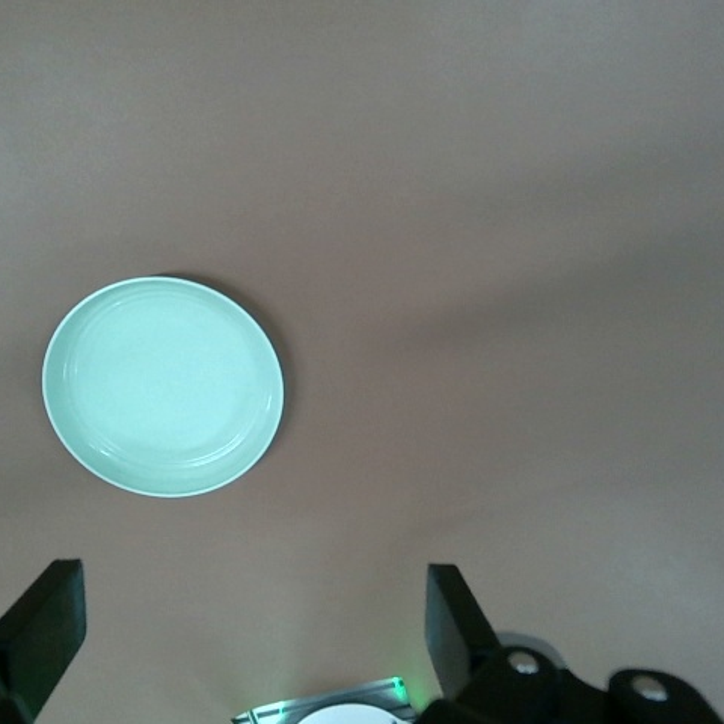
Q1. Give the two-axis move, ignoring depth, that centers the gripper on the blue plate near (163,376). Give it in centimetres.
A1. Left by 10.1 centimeters, up by 1.1 centimeters

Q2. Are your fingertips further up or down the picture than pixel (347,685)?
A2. Up

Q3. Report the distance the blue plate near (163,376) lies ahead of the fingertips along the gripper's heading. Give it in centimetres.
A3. 33.8 centimeters

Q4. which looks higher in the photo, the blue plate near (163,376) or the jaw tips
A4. The blue plate near (163,376)

